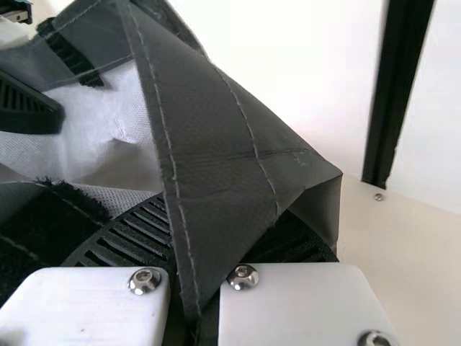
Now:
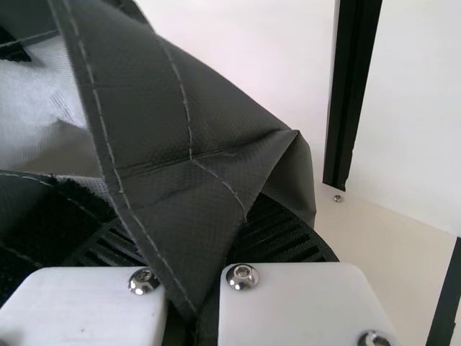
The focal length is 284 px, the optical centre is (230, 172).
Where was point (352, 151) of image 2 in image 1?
[395, 148]
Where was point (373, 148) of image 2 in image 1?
[418, 146]
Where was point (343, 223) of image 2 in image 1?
[387, 222]
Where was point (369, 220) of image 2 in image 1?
[414, 218]
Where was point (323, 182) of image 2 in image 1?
[362, 180]
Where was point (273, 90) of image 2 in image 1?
[311, 91]
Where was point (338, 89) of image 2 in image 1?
[383, 87]
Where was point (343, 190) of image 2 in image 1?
[384, 188]
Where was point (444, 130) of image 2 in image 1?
out of view
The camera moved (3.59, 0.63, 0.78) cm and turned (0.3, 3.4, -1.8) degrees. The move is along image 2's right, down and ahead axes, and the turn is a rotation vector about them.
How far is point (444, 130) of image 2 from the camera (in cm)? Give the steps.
In image 1: out of view, so can't triangulate
Depth by eye: about 29.9 cm
